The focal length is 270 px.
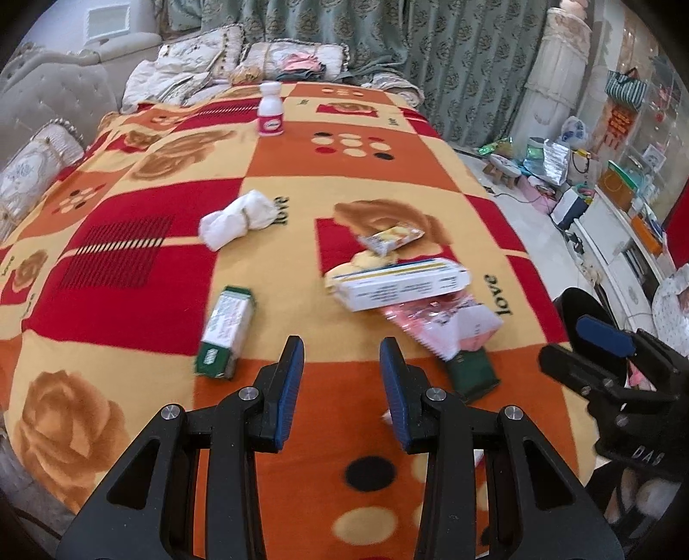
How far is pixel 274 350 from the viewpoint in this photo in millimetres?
197

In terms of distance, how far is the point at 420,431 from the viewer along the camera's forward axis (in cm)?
6.7

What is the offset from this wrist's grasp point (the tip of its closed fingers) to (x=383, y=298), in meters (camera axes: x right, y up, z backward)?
(0.032, 0.022, -0.070)

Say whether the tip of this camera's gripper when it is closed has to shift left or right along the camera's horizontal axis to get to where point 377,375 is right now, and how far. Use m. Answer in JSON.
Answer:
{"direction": "right", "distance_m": 0.028}

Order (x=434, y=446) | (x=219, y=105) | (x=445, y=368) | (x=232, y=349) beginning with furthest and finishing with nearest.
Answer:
(x=219, y=105) → (x=445, y=368) → (x=232, y=349) → (x=434, y=446)

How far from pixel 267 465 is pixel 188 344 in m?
0.113

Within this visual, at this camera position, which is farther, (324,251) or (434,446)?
(324,251)

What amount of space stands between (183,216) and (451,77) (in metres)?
2.233

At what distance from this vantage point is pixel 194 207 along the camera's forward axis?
0.290m

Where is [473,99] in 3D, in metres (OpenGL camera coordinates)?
(1.114, 1.528, -1.640)

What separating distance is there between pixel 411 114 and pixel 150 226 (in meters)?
0.727

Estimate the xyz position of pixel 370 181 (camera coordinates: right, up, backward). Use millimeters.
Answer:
(42, 145, -365)

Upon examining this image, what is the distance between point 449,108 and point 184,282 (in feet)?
7.626

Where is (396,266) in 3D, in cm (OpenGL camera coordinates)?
(5.1, 1.3, -24.0)

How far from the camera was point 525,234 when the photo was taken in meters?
1.256

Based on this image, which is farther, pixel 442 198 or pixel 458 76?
pixel 458 76

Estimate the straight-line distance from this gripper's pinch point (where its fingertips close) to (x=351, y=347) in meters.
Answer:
0.078

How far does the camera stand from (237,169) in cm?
35.1

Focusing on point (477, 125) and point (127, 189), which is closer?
point (127, 189)

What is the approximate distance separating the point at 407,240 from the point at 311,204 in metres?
0.122

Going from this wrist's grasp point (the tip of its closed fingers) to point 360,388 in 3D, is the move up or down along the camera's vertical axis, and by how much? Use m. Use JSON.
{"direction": "down", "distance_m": 0.044}

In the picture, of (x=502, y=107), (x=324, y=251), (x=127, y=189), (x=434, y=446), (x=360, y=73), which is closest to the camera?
(x=434, y=446)

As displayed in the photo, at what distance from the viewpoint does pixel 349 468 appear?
0.148 m

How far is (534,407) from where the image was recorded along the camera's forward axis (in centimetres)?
18.0

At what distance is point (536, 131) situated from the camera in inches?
58.96

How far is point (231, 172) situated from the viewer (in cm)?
34.6

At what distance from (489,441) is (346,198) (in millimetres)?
311
